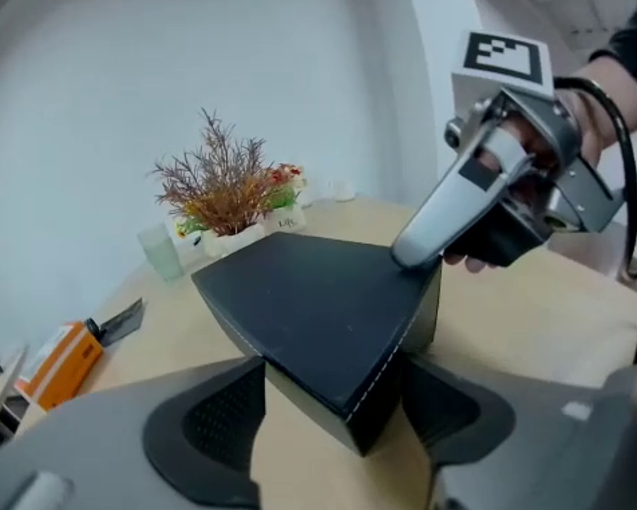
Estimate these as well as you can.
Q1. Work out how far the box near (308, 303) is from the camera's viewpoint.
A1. 11.7 cm.

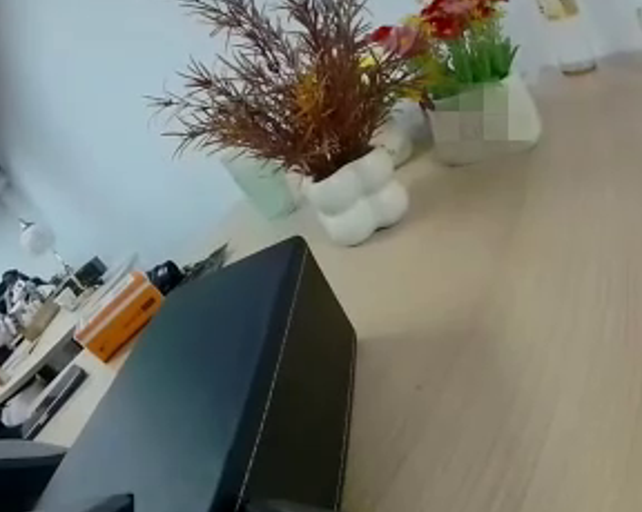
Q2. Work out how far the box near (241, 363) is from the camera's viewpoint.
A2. 12.4 cm.

